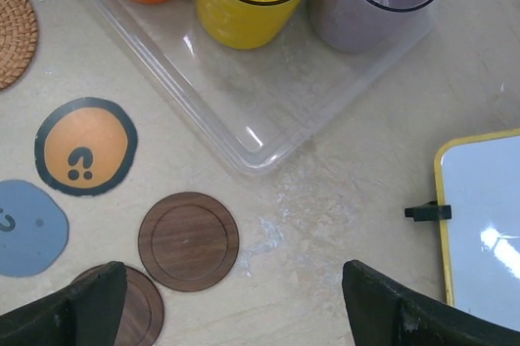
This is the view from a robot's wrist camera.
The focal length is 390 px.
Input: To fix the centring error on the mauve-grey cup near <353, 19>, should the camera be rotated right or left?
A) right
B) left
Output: A) right
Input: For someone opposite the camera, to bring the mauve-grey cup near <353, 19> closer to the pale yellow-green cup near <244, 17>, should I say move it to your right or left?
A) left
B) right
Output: B) right
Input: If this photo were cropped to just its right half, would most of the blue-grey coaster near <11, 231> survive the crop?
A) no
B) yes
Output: A) no
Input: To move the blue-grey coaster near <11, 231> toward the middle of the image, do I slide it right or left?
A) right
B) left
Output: A) right
